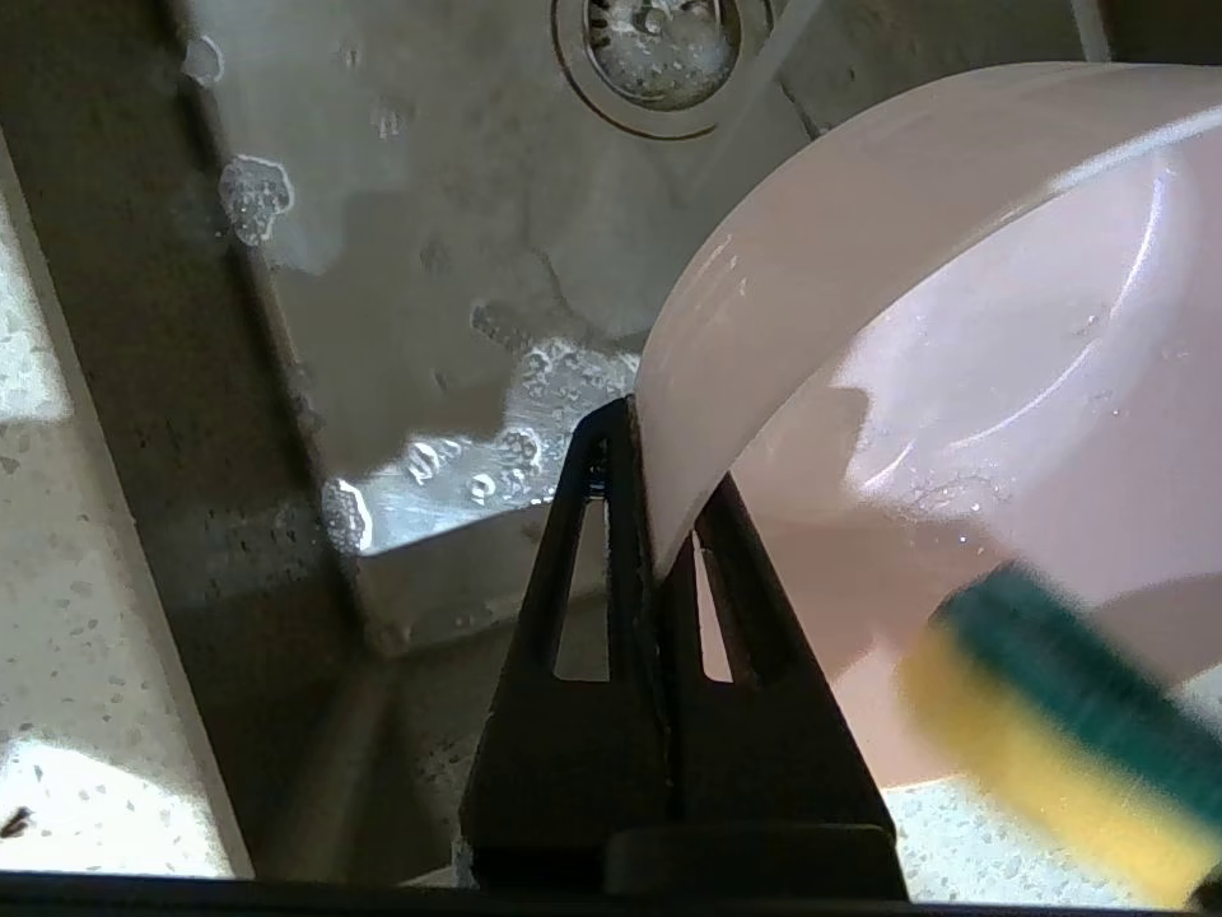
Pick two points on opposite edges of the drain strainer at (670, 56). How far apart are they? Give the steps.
Physical size ≈ 8.2 cm
Edge pixels: (589, 56), (737, 56)
Size in the image = 737 - 589 = 148 px
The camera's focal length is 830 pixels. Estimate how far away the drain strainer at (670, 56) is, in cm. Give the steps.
Distance = focal length * physical size / size in the image = 830 * 8.2 / 148 = 46.0 cm
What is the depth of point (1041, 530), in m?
0.157
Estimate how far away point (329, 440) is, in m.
0.413
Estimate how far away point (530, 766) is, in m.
0.075
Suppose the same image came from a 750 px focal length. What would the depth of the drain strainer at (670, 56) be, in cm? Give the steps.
Distance = focal length * physical size / size in the image = 750 * 8.2 / 148 = 41.6 cm
